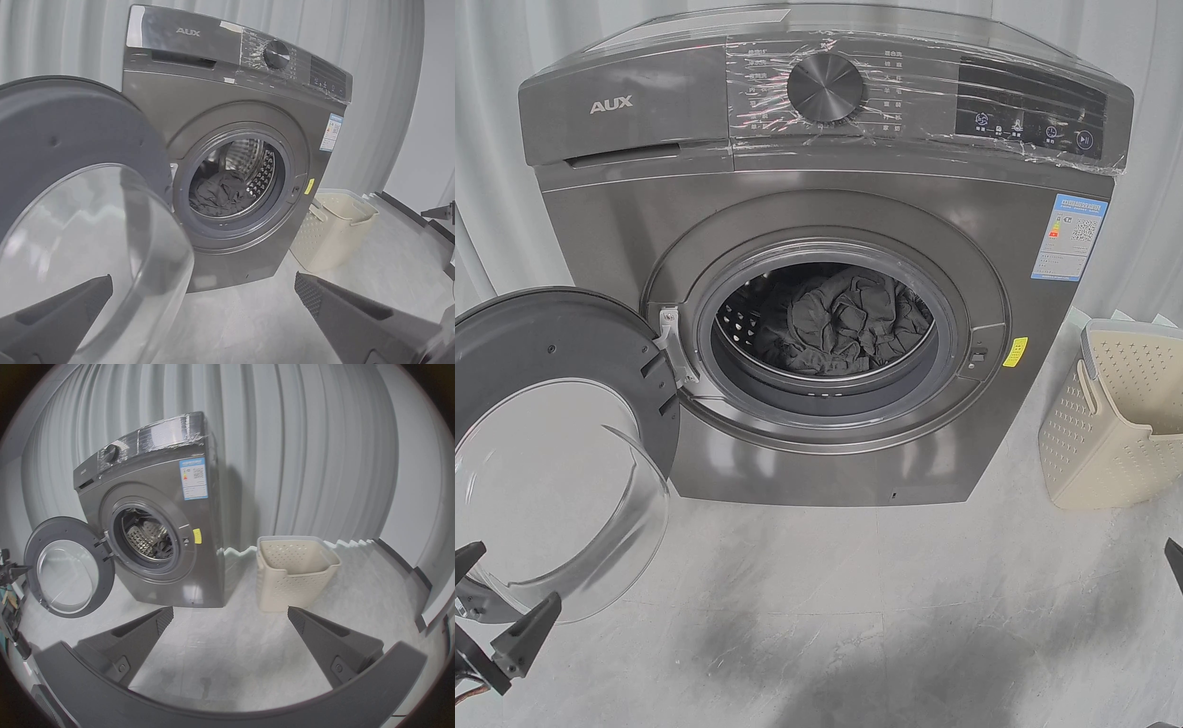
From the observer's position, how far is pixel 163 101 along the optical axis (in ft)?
1.107

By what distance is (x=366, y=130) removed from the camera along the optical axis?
1.485 meters

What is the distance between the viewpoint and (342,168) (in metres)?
1.572

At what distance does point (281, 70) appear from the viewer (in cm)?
38.4

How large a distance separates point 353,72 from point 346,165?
758 mm

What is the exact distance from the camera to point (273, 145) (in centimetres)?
48.2

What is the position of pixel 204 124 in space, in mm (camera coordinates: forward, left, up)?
(396, 48, 122)

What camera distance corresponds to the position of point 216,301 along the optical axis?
2.224 feet

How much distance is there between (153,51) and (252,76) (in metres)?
0.201

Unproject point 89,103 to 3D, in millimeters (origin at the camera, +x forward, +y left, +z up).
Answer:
(136, 120, 70)

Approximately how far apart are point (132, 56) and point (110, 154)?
219 millimetres

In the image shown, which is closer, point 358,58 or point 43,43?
point 43,43

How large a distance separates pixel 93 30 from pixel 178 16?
1.986 feet

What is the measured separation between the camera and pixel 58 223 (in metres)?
0.125

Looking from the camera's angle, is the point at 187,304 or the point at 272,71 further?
the point at 187,304

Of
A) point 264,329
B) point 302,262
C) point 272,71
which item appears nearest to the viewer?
point 272,71

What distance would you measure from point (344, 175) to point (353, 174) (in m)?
0.145

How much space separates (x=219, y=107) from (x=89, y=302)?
39.0 cm

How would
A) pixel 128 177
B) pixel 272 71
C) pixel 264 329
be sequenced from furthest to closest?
pixel 264 329, pixel 272 71, pixel 128 177

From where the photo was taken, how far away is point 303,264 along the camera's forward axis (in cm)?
92.3

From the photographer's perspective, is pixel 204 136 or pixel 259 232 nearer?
pixel 204 136

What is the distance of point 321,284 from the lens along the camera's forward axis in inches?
3.15

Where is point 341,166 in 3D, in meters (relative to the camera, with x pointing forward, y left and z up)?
(1.554, -0.970, 0.130)
